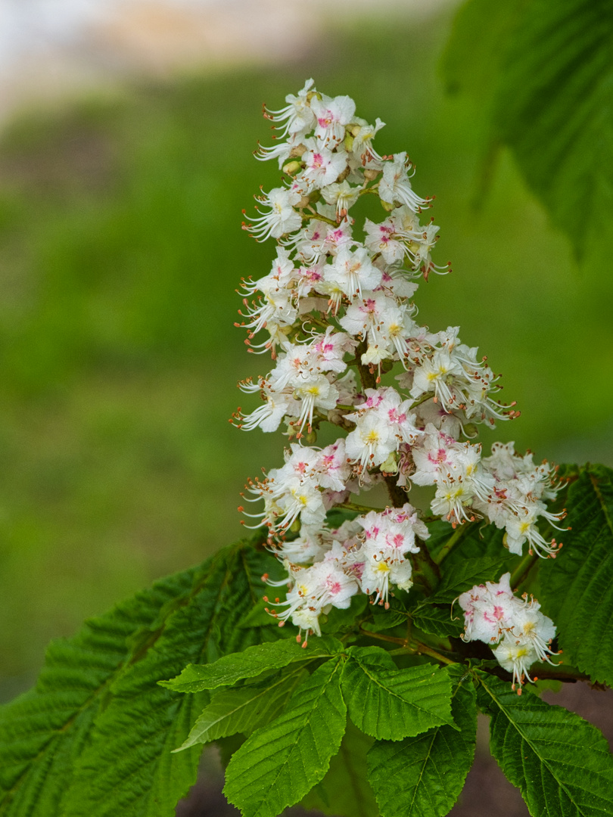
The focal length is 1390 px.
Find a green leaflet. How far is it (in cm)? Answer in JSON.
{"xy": [250, 664], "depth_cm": 45.7}
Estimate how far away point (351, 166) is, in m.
0.486
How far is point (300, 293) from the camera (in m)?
0.480
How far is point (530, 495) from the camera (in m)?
0.491
